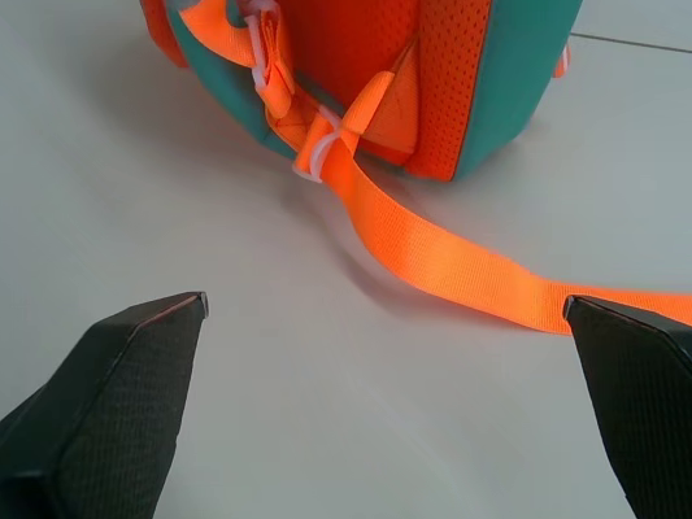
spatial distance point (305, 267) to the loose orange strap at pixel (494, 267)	8 centimeters
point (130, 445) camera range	7 centimeters
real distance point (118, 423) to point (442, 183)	19 centimeters
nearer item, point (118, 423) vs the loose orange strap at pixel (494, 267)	Point (118, 423)
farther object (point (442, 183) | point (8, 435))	Point (442, 183)
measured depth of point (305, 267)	22 centimeters
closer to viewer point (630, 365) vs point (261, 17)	Point (630, 365)
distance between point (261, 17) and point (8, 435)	17 centimeters
